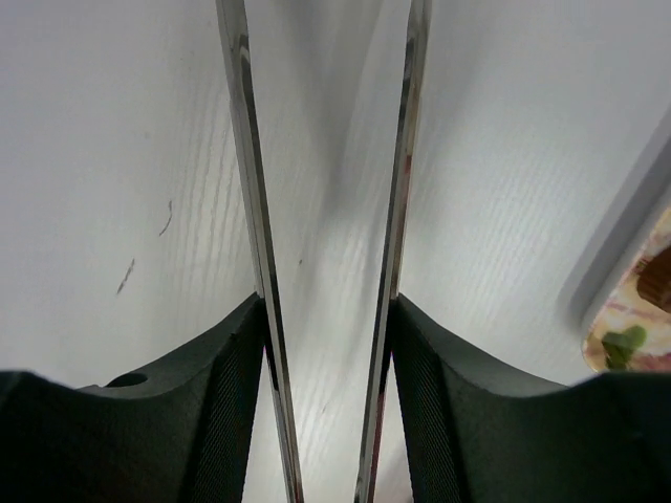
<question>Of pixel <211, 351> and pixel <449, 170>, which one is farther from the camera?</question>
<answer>pixel <449, 170></answer>
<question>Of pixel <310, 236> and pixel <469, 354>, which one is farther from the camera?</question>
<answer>pixel <310, 236></answer>
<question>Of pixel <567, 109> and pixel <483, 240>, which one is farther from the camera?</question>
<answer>pixel <483, 240></answer>
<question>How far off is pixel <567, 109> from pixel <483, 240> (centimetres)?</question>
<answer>6.0 centimeters</answer>
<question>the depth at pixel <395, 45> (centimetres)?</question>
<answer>15.0 centimeters</answer>
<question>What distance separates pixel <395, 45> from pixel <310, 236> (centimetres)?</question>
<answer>8.4 centimeters</answer>
